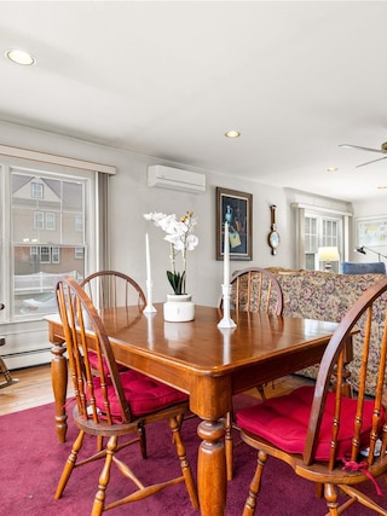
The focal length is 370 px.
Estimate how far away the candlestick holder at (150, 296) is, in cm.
215.1
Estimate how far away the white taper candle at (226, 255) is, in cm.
151.9
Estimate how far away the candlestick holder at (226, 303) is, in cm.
164.1
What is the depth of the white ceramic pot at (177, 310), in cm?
185.6
